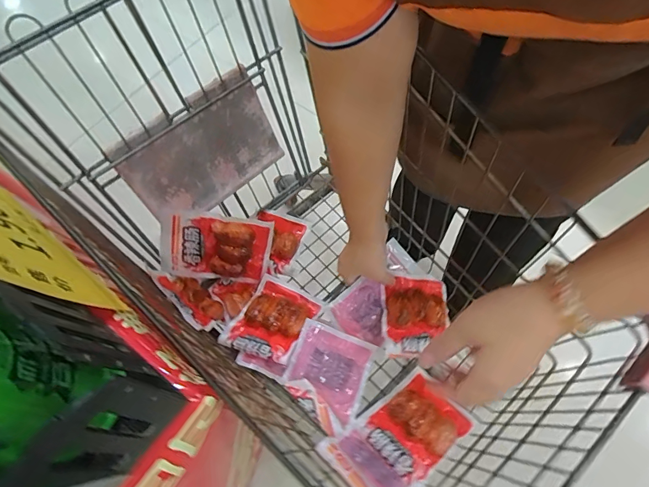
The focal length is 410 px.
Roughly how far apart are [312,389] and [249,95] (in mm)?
426

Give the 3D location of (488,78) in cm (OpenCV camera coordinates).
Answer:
(17.0, -17.0, 41.9)

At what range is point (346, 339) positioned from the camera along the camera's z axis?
1.937 ft

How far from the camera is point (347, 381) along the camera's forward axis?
567 mm

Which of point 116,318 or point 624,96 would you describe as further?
point 624,96

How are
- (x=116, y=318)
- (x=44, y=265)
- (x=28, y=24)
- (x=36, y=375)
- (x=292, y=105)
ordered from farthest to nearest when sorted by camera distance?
(x=292, y=105) > (x=28, y=24) > (x=116, y=318) > (x=44, y=265) > (x=36, y=375)

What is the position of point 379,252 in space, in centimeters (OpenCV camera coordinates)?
(7.7, 1.2, 56.6)

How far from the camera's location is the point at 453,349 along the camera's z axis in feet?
1.115

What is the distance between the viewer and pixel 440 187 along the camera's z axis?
1.805 ft

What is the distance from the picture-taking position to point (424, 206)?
957mm

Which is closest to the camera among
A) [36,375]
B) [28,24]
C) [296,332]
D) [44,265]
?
[36,375]

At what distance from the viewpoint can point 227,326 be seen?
1.998ft

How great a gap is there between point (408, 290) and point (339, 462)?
272mm

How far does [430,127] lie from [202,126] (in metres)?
0.313

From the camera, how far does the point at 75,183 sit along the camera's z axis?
50.4 centimetres

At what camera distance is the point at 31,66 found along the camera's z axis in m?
0.418

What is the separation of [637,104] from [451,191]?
0.215 meters

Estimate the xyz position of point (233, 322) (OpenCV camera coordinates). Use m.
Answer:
(-0.138, 0.120, 0.614)

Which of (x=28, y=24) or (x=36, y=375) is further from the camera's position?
(x=28, y=24)

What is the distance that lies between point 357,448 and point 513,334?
29.0 centimetres

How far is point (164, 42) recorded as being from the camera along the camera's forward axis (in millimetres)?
485

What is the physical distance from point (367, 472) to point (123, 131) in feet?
1.657

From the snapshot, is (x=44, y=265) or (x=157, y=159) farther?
(x=157, y=159)
